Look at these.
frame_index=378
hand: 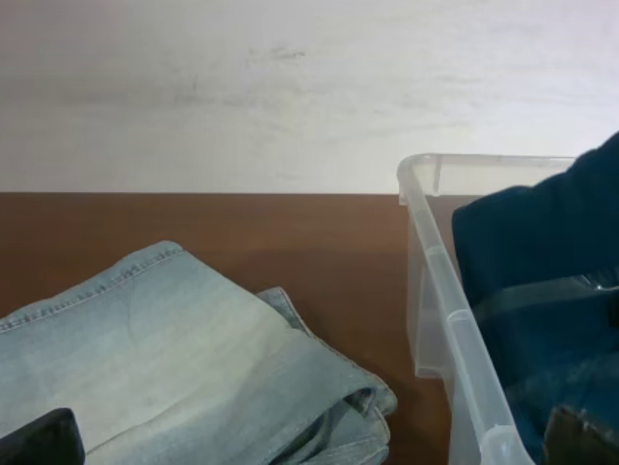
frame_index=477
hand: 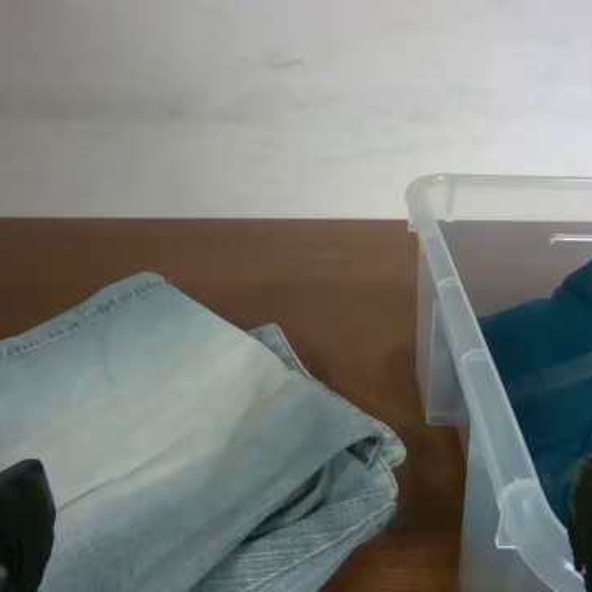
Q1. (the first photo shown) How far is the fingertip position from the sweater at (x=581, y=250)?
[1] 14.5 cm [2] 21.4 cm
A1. 2

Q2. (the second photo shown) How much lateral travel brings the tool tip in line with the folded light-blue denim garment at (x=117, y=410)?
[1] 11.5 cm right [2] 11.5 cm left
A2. 2

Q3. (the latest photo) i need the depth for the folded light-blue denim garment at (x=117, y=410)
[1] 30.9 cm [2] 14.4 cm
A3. 1

